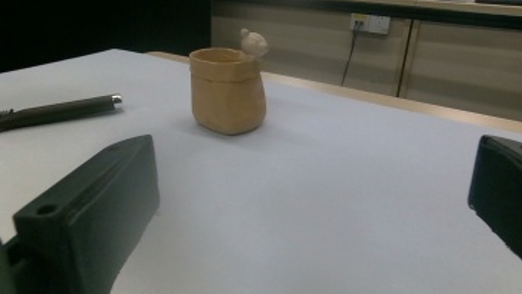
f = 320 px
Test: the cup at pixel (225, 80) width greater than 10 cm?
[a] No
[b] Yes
a
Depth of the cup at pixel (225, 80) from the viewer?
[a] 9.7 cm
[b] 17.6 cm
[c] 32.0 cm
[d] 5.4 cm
c
